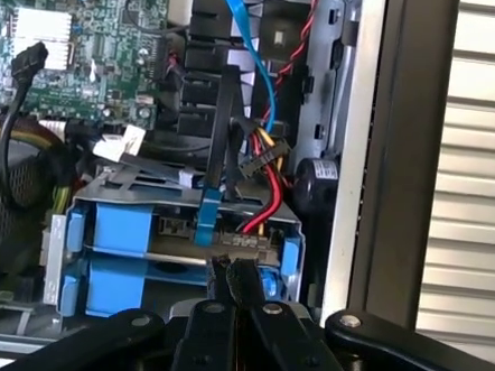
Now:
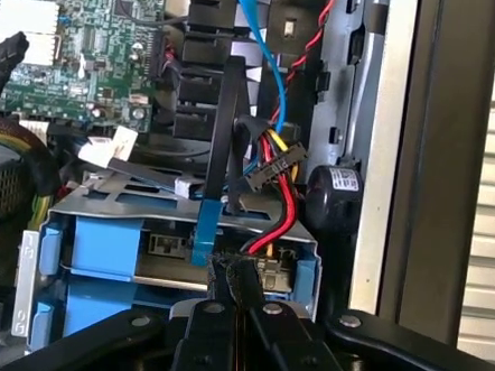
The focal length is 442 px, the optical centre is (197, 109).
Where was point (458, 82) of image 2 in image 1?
[417, 87]
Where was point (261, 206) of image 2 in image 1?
[255, 194]
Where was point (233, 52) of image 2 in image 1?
[229, 60]
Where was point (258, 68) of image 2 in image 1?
[251, 73]
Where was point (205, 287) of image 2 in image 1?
[207, 262]
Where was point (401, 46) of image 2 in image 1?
[369, 57]
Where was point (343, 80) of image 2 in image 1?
[326, 82]
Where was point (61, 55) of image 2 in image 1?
[74, 60]
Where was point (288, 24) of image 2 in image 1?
[278, 34]
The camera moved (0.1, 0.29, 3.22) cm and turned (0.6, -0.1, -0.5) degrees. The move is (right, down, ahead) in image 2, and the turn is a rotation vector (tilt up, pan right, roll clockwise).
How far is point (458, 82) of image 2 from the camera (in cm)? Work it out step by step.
Match in image 1: (417, 87)
Lens distortion: small
Without the rotation = (417, 87) rotated by (-0.6, 0.1, 0.5) degrees = (418, 94)
Disparity in x = 418 − 458 = -40 px
Pixels from centre = 418 − 197 = 221 px
Depth = (focal length × move right − pixels from centre × move ahead) / disparity = (442 × 0.1 − 221 × 3.22) / (-40) = (44.2 − 711.62) / (-40) = -667.42 / (-40) = 16.7 cm
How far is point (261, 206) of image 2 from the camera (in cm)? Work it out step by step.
Match in image 1: (255, 194)
Lens distortion: small
Without the rotation = (255, 194) rotated by (-0.6, 0.1, 0.5) degrees = (255, 199)
Disparity in y = 199 − 206 = -7 px, too small to triangulate
Depth by eye ≈ 22.4 cm
